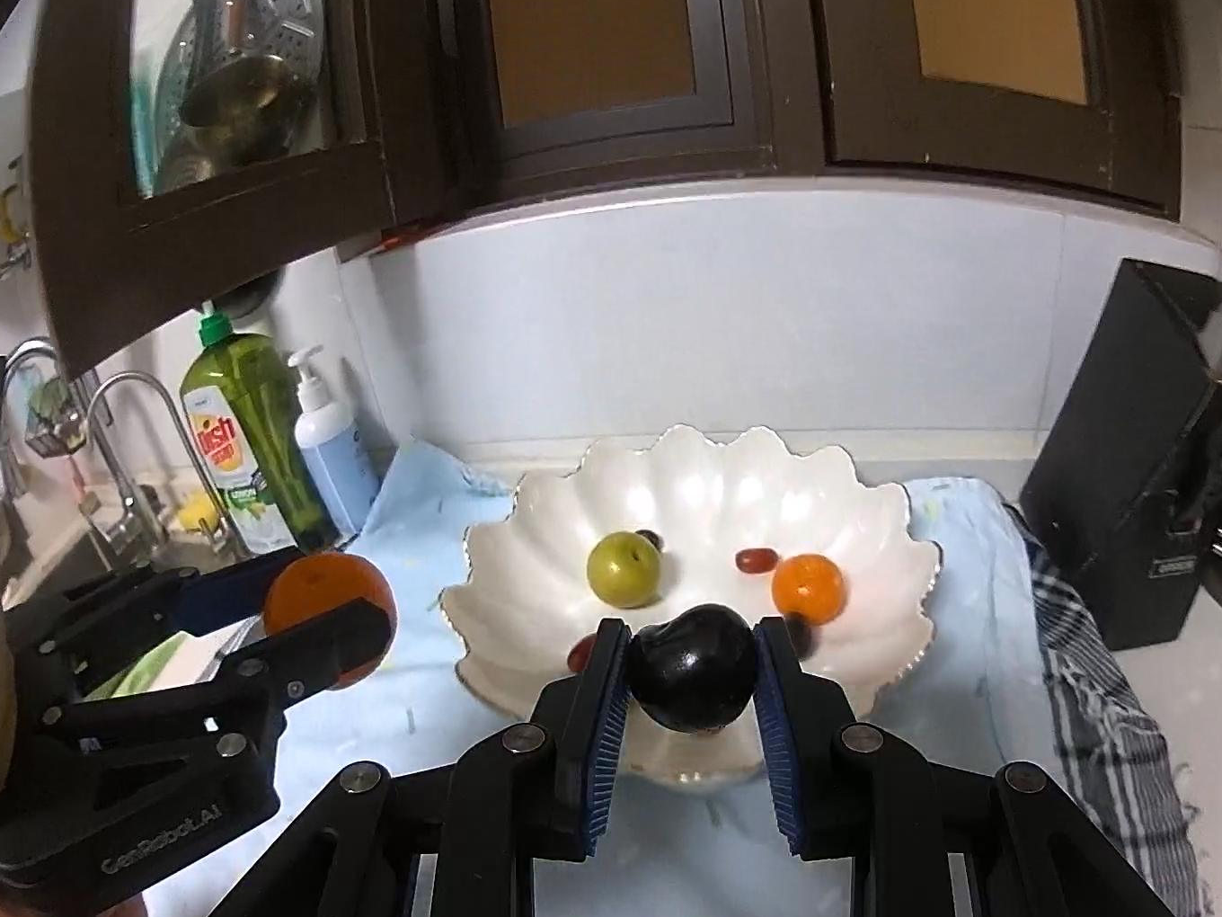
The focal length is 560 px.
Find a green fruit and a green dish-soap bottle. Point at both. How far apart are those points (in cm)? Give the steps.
Green fruit: pixel (625, 565), depth ≈ 33.6 cm
Green dish-soap bottle: pixel (241, 406), depth ≈ 35.6 cm
Difference across the image ≈ 36.3 cm
Depth difference = 35.6 − 33.6 = 2.0 cm
Straight-line distance = √(difference across the image² + depth difference²) = √(36.3² + 2.0²) = 36.4 cm
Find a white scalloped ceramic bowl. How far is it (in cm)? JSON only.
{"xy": [715, 500], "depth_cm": 41.4}
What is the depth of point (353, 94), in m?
0.277
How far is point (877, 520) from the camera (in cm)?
34.0
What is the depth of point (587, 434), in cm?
45.6
